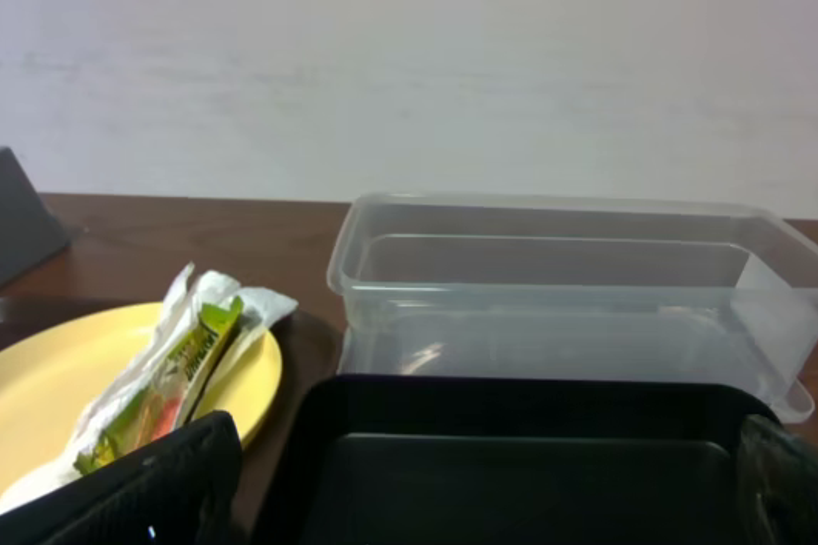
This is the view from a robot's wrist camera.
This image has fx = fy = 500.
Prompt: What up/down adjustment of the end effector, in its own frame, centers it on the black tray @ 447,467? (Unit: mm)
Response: down 150

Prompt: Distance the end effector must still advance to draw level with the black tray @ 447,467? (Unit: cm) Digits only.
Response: 14.4

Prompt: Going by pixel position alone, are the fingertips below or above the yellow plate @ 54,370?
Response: below

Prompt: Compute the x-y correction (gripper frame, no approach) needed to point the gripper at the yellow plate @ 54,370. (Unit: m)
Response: left 0.282, then down 0.122

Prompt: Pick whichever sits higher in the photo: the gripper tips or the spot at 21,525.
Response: the gripper tips

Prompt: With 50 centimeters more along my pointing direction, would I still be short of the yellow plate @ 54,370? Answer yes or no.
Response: no

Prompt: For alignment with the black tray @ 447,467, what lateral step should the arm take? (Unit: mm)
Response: left 19

